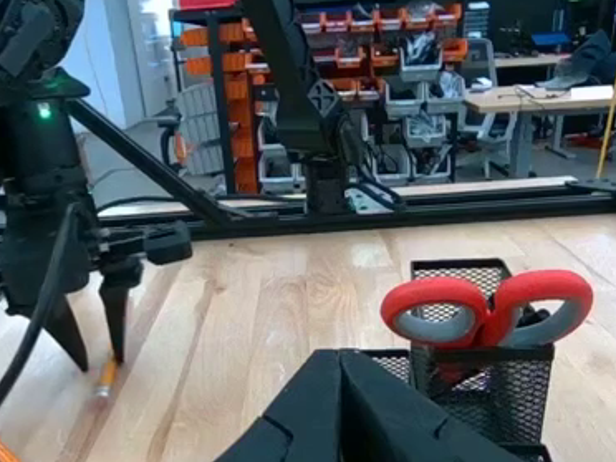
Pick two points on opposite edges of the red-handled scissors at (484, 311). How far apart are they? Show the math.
True size ≈ 7.1 cm
Edges: (383, 318), (590, 305)
Size in the image = √((590 - 383)² + (318 - 305)²) = 207 px
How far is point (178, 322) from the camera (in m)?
0.490
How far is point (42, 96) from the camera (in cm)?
34.9
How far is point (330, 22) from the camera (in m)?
2.071
